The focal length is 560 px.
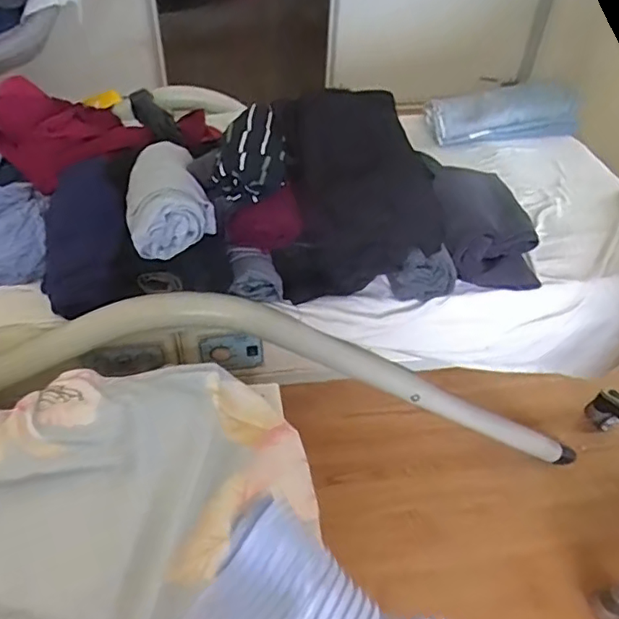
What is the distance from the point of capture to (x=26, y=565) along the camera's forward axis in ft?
1.544

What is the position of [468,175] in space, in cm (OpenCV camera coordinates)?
(25.0, -21.0, 88.5)

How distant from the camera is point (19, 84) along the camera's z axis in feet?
3.229

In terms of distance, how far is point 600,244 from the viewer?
2.785 feet

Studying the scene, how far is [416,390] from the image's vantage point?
86.7cm

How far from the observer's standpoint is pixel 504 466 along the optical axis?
1107 mm

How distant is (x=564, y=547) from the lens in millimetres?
972

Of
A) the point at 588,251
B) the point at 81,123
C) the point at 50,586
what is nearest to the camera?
the point at 50,586

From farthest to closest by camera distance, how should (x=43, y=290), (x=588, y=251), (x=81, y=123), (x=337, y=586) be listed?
(x=81, y=123)
(x=588, y=251)
(x=43, y=290)
(x=337, y=586)

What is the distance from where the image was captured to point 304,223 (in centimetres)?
71.8

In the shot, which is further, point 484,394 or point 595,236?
point 484,394

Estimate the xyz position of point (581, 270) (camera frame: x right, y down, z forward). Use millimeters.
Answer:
(393, -56, 816)

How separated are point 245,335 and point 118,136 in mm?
428

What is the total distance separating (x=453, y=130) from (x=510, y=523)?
0.730 m

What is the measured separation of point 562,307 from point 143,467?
59.2cm

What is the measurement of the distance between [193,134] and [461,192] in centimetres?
48.0

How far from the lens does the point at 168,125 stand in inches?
37.50

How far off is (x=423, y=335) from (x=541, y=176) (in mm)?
423

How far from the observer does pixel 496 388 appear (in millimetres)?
1200

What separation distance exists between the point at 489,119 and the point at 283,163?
0.554 meters

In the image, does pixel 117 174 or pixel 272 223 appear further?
pixel 117 174

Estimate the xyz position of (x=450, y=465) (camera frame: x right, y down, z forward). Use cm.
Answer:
(28.0, 30.9, 111.8)

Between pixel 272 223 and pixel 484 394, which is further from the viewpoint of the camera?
pixel 484 394
